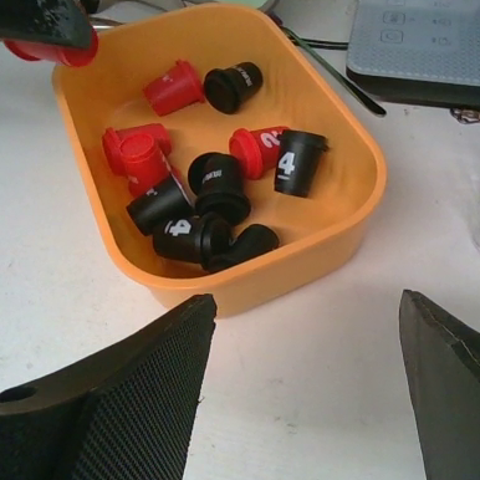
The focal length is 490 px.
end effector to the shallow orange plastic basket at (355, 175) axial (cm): 16
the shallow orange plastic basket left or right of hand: right
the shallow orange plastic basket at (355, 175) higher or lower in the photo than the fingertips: higher
